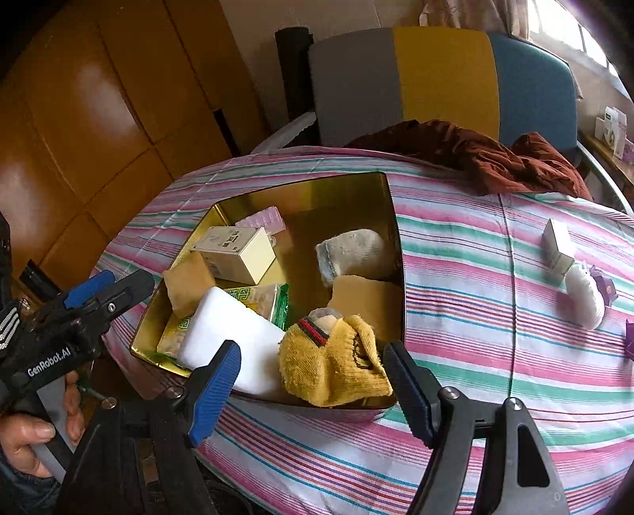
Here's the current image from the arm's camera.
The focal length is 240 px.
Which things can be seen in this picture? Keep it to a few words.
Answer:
Gripper, gold box, small carton, yellow knitted item, striped tablecloth, chair, brown cloth
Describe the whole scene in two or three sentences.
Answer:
A gold-coloured open box holding assorted small items sits on a table covered with a striped, multicoloured cloth. Black gripper jaws with blue pads reach in from the edges, and a person's hand is visible at the left. Behind the table are a chair with grey, yellow and blue sections and a crumpled brown cloth.
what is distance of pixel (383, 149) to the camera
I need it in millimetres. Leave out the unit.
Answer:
475
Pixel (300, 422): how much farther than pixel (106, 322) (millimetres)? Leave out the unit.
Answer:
78
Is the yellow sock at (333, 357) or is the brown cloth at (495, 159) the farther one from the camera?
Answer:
brown cloth
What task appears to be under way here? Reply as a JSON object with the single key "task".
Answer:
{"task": "picking up or placing household items in a box on a table"}
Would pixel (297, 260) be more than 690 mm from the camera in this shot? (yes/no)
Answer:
No.
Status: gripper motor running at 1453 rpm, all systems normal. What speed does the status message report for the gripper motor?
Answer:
The gripper motor is reported to be running at 1453 rpm.
